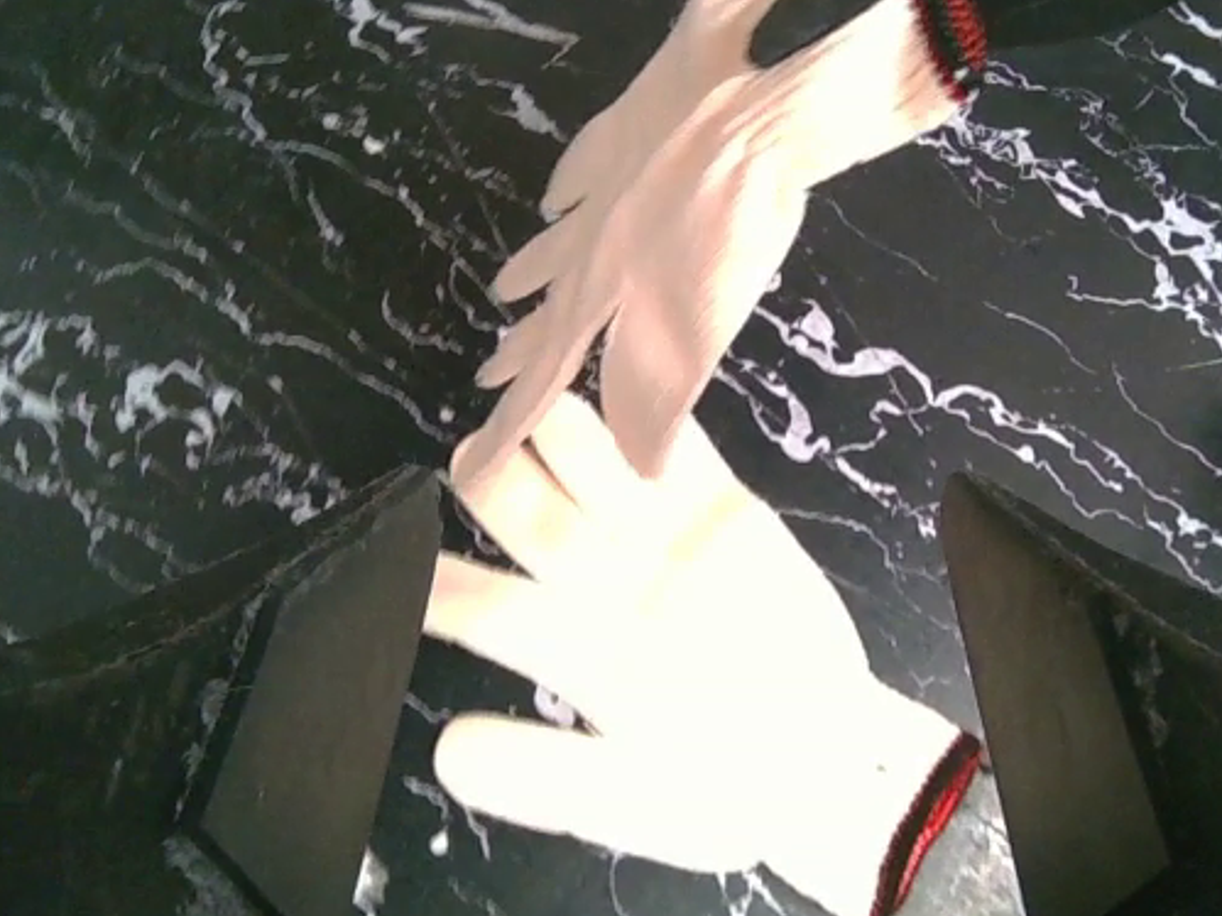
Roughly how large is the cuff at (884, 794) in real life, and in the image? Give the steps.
Actual size ≈ 7.3 cm
Edges: (821, 905), (932, 712)
Apparent size = √((932 − 821)² + (905 − 712)²) = 223 px
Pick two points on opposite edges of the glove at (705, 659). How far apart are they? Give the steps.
Actual size ≈ 12.5 cm
Edges: (645, 859), (755, 498)
Apparent size = √((755 − 645)² + (859 − 498)²) = 377 px
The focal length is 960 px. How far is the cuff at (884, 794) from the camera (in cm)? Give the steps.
Depth = focal length × actual size ÷ apparent size = 960 × 7.3 ÷ 223 = 31.4 cm
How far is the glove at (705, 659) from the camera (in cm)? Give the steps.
Depth = focal length × actual size ÷ apparent size = 960 × 12.5 ÷ 377 = 31.8 cm
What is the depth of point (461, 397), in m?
0.367
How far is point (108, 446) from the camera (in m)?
0.346
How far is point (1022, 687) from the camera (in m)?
0.114
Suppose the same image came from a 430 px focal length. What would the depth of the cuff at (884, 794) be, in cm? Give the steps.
Depth = focal length × actual size ÷ apparent size = 430 × 7.3 ÷ 223 = 14.1 cm
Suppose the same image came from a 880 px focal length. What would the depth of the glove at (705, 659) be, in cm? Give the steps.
Depth = focal length × actual size ÷ apparent size = 880 × 12.5 ÷ 377 = 29.2 cm
